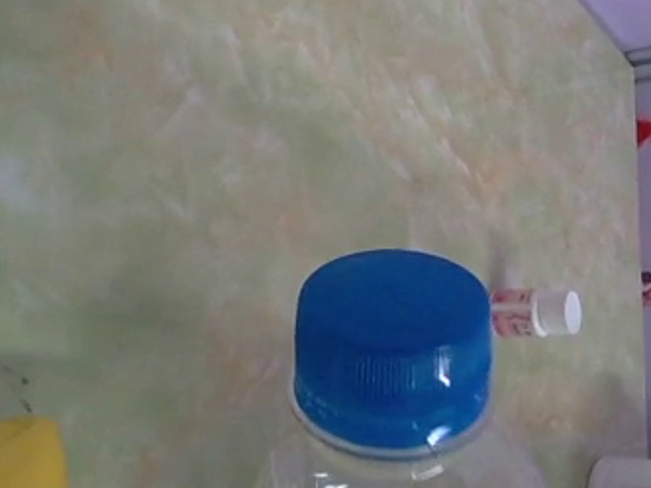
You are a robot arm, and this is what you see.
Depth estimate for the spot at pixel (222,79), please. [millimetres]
313 millimetres
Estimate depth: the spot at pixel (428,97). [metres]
0.439 metres
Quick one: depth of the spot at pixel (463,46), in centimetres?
47.7 centimetres
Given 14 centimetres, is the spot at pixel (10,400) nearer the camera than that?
nope
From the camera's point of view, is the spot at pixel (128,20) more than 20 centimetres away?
yep
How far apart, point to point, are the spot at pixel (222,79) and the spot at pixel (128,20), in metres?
0.048 metres
